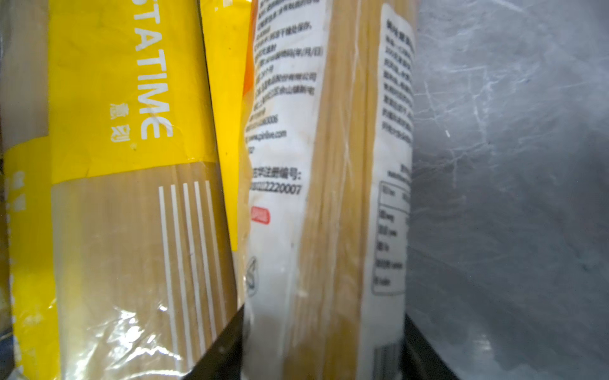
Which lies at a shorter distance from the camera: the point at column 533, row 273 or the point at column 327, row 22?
point at column 327, row 22
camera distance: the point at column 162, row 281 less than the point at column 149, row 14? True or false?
true
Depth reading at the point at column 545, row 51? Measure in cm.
11.5
